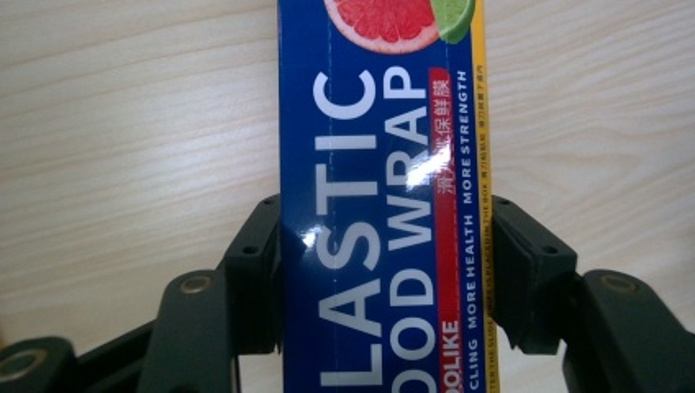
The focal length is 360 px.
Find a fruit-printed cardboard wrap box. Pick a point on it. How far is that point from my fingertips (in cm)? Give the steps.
Where the fingertips would meet: pixel (378, 220), depth ≈ 11.4 cm
Fruit-printed cardboard wrap box: pixel (384, 154), depth ≈ 8.5 cm
Forward = object depth − fingertip depth = 8.5 − 11.4 = -2.9 cm
Right of the fingertips ≈ -0.1 cm
Down from the fingertips ≈ -1.7 cm
Straight-line distance = √(forward² + right² + down²) = √((-2.9)² + (-0.1)² + (-1.7)²) = 3.4 cm
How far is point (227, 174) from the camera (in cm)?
17.3
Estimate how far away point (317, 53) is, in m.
0.09
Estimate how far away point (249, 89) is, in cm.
17.1
